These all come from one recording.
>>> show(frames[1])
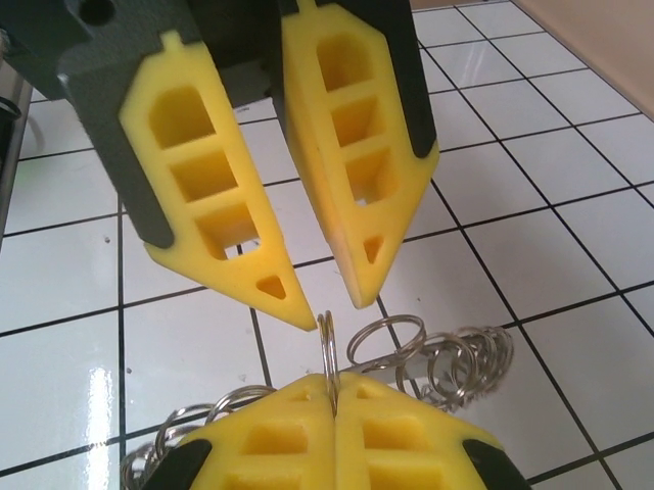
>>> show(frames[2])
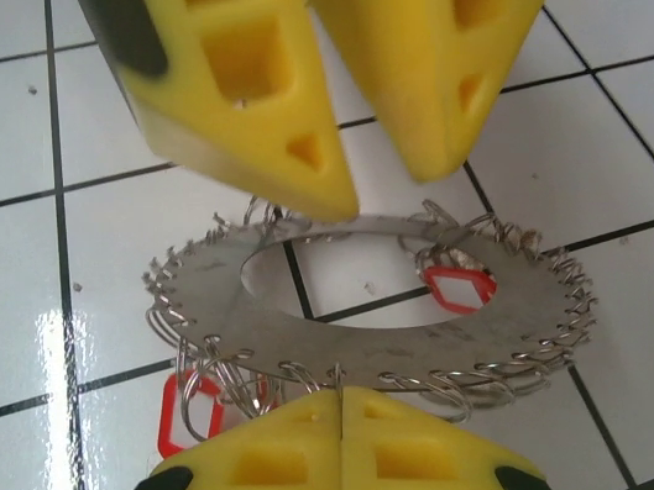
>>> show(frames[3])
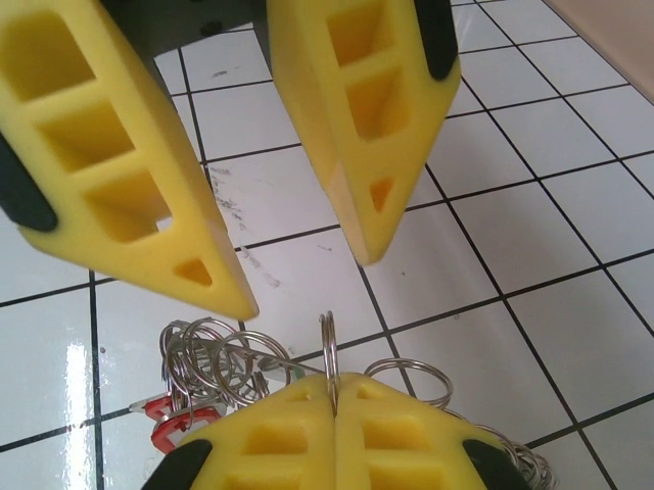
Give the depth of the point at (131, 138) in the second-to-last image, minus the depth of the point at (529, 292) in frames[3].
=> -6.9 centimeters
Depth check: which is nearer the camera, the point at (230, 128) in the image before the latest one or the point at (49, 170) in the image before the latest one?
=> The point at (230, 128) in the image before the latest one
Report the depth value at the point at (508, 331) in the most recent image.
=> 30.3 centimeters
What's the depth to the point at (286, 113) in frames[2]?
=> 6.7 centimeters
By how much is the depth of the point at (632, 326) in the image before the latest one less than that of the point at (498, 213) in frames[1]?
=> 17.2 centimeters
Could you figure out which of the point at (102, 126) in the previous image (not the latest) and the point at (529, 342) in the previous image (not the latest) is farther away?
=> The point at (102, 126) in the previous image (not the latest)
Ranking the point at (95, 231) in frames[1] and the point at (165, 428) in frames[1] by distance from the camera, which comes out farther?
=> The point at (95, 231) in frames[1]
